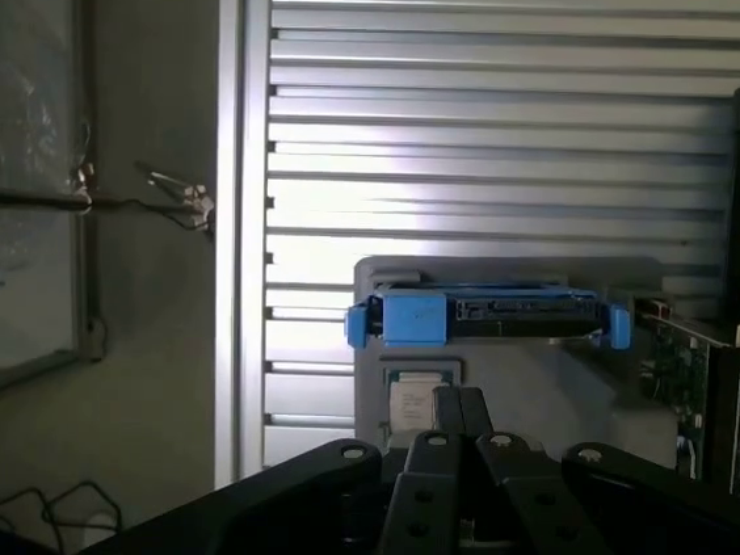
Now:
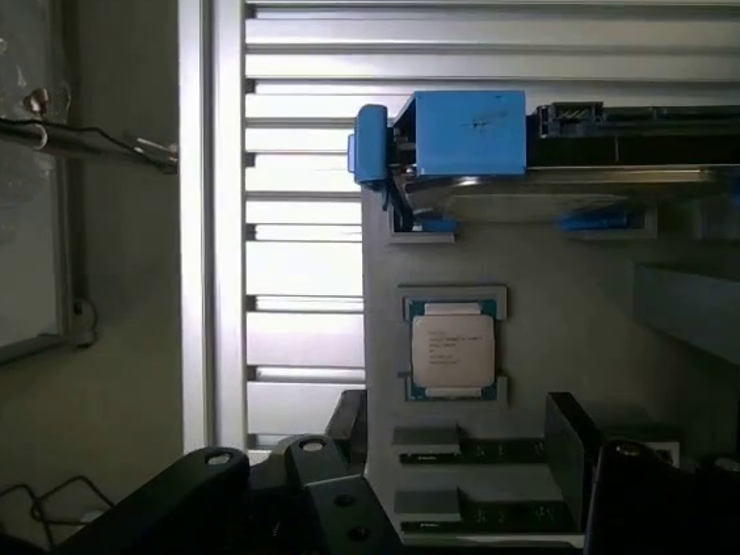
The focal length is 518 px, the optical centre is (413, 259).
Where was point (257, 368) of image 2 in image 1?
[274, 414]
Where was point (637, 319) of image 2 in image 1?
[559, 386]
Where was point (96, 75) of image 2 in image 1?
[112, 109]
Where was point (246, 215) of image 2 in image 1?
[266, 299]
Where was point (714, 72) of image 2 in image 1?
[621, 200]
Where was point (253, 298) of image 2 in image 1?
[271, 363]
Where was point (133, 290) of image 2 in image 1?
[142, 309]
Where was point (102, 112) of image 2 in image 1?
[117, 143]
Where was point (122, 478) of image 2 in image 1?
[128, 483]
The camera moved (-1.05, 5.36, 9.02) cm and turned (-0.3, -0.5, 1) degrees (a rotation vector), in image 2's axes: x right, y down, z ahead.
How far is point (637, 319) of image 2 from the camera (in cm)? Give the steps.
In image 1: (559, 386)
Lens distortion: small
Without the rotation = (559, 386) rotated by (0.3, 0.5, -1) degrees = (566, 381)
Parallax in x = 566 - 637 = -71 px
Pixels from centre = 566 - 413 = 153 px
Depth = (focal length * move right - pixels from centre * move ahead) / parallax = (518 * (-1.05) - 153 * 9.02) / (-71) = (-543.9 - 1380.06) / (-71) = -1923.96 / (-71) = 27.1 cm
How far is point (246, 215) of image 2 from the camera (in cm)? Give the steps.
In image 1: (266, 299)
Lens distortion: small
Without the rotation = (266, 299) rotated by (0.3, 0.5, -1) degrees = (272, 299)
Parallax in y = 299 - 215 = 84 px
Pixels from centre = 299 - 259 = 40 px
Depth = (focal length * move down - pixels from centre * move ahead) / parallax = (518 * 5.36 - 40 * 9.02) / 84 = (2776.48 - 360.8) / 84 = 2415.68 / 84 = 28.8 cm
